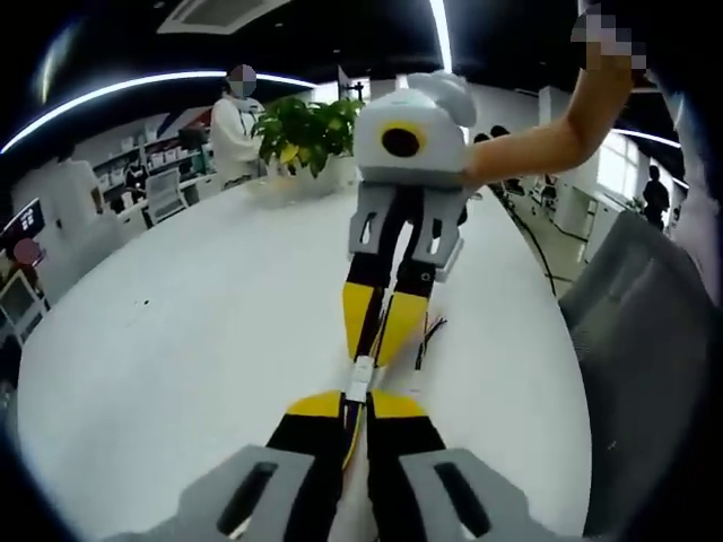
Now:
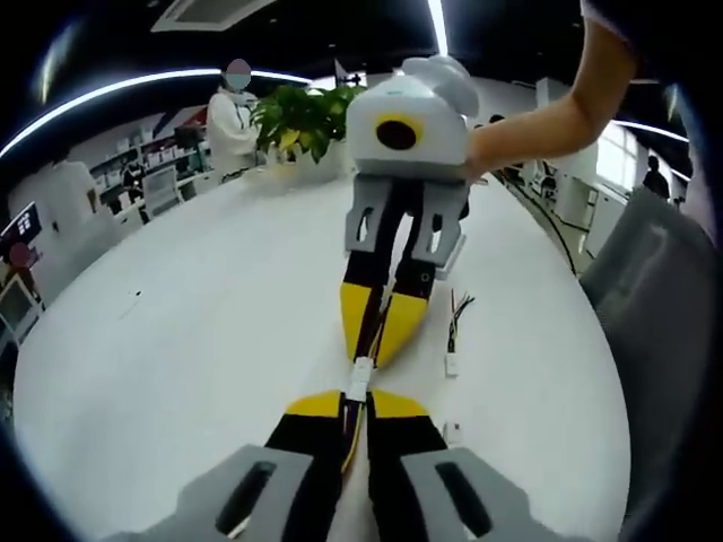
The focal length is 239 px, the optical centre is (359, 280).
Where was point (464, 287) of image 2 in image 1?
[442, 308]
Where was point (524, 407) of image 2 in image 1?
[480, 420]
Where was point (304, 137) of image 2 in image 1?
[303, 152]
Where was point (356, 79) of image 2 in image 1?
[359, 87]
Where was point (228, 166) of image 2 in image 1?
[231, 172]
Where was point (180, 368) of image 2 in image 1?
[188, 373]
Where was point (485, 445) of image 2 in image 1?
hidden
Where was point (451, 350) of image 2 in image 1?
[418, 367]
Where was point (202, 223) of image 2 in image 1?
[205, 233]
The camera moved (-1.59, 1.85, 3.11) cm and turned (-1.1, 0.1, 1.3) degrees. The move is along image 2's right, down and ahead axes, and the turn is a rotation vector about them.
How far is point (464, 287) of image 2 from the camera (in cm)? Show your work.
Same point in image 1: (442, 308)
Lens distortion: too large to triangulate
Depth by eye ≈ 22.9 cm
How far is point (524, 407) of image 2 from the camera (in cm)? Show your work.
Same point in image 1: (480, 420)
Lens distortion: too large to triangulate
Depth by eye ≈ 11.6 cm
